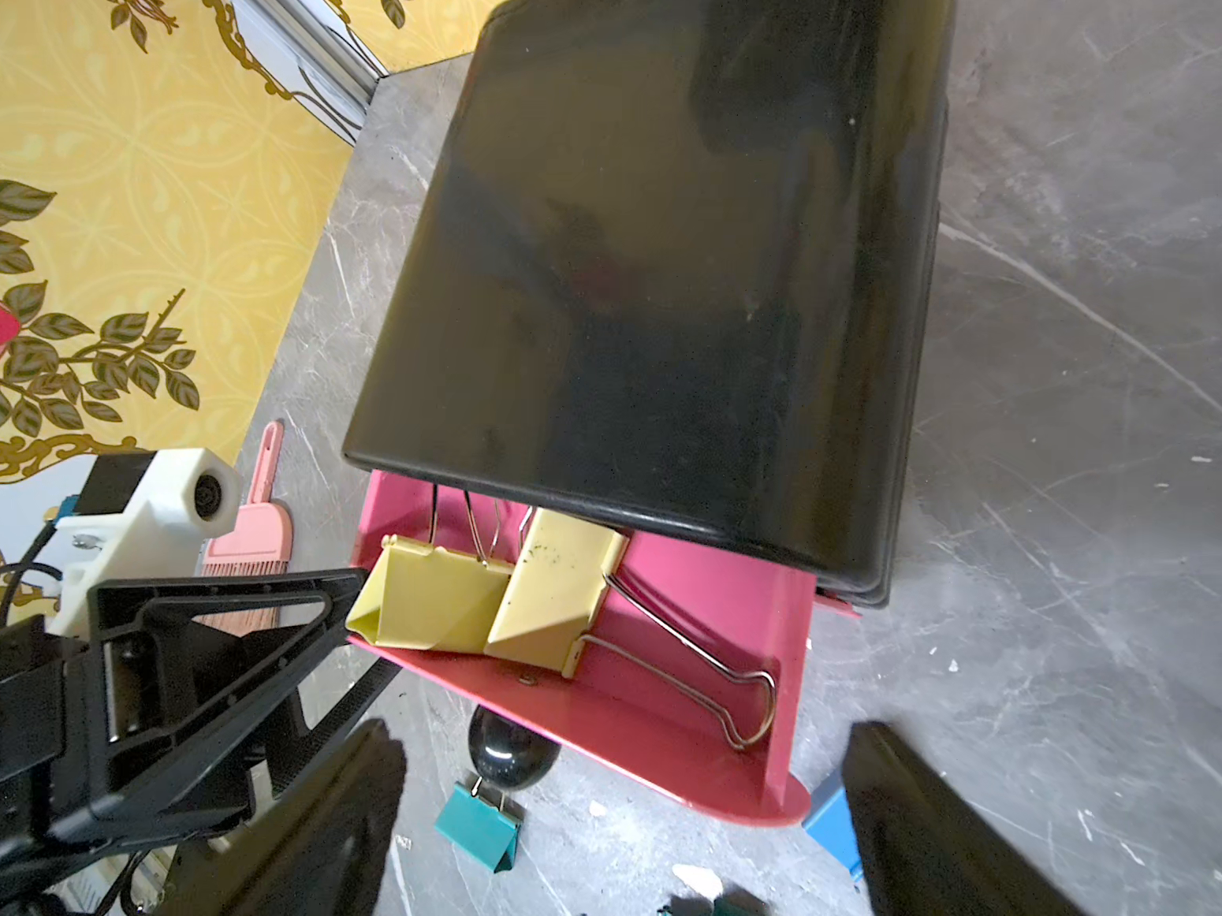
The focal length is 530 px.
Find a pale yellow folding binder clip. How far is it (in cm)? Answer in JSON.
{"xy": [573, 552], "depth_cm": 18.5}
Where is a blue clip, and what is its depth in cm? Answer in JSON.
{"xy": [478, 828], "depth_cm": 31.5}
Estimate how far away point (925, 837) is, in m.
0.07
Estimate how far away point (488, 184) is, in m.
0.20
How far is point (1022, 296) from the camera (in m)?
0.28
